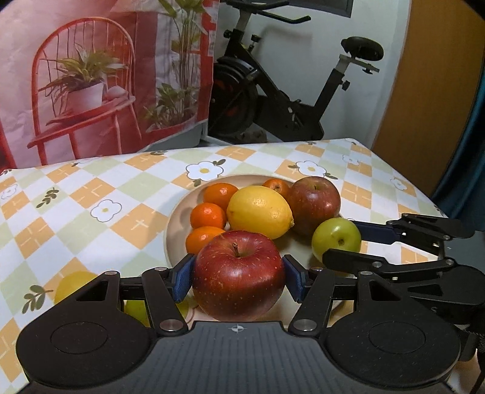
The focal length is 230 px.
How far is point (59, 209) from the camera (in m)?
0.241
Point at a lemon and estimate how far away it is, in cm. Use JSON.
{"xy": [259, 212], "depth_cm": 20.6}
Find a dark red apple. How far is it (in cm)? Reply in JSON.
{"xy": [314, 202], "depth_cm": 21.8}
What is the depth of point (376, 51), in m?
0.665
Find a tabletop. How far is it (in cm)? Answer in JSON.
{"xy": [91, 212], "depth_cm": 24.7}
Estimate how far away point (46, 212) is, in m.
0.232
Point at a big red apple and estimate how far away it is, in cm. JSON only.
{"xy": [238, 276], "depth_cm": 11.4}
